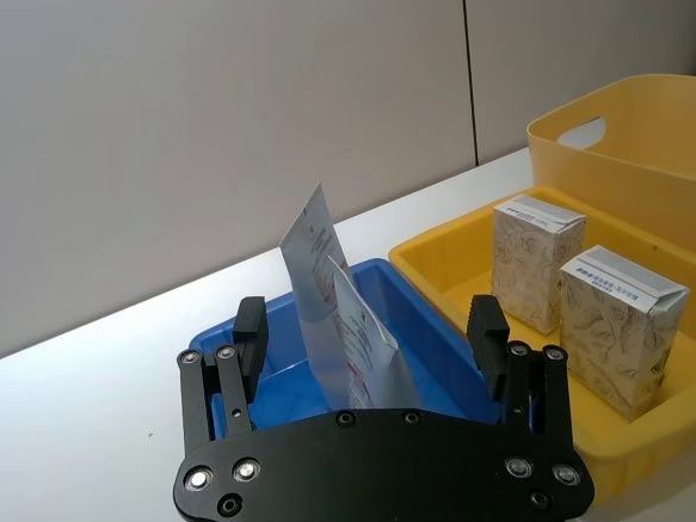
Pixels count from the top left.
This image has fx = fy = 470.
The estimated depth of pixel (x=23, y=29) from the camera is 39.0 centimetres.
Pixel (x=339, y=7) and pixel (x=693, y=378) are 46.4 centimetres apart.
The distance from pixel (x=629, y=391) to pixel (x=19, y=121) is 53.3 centimetres.
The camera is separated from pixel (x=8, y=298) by 48.4 centimetres.
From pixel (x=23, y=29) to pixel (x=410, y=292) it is 38.9 centimetres.
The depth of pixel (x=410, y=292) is 35.1 centimetres.
